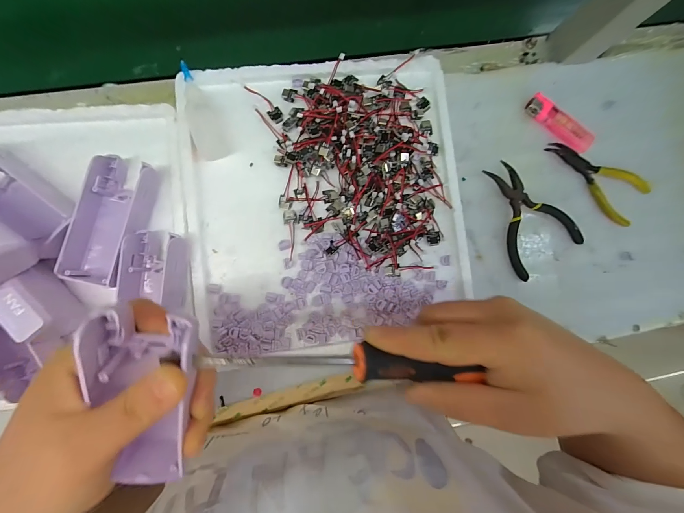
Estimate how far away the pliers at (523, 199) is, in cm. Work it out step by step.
Edge pixels: (482, 171), (583, 243)
True size parallel to the image plane ≈ 12.8 cm
Size in the image = √((583 − 482)² + (243 − 171)²) = 124 px
Focal length ≈ 300 px
Distance from the camera = focal length × true size ÷ size in the image = 300 × 12.8 ÷ 124 = 31.0 cm
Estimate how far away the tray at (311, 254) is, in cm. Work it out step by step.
Edge pixels: (322, 64), (324, 353)
True size parallel to the image plane ≈ 27.1 cm
Size in the image = √((324 − 322)² + (353 − 64)²) = 289 px
Distance from the camera = focal length × true size ÷ size in the image = 300 × 27.1 ÷ 289 = 28.1 cm
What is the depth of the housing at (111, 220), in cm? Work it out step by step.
Edge pixels: (124, 159), (83, 281)
True size parallel to the image plane ≈ 10.8 cm
Size in the image = √((124 − 83)² + (281 − 159)²) = 129 px
Distance from the camera = focal length × true size ÷ size in the image = 300 × 10.8 ÷ 129 = 25.1 cm
